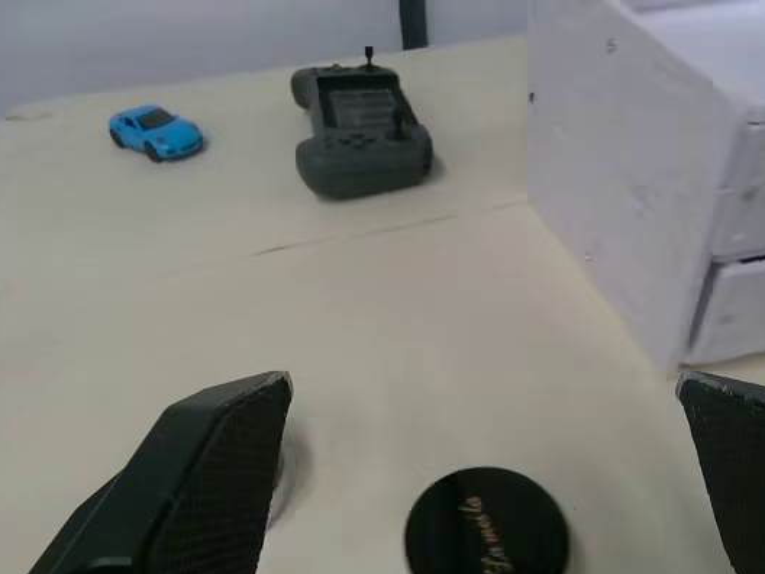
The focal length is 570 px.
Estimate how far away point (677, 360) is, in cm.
24.4
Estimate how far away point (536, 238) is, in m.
0.344
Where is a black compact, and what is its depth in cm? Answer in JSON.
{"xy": [487, 537], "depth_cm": 17.7}
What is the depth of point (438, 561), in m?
0.172
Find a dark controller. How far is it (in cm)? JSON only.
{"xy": [368, 148], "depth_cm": 38.0}
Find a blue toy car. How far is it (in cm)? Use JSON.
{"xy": [147, 129], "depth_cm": 45.5}
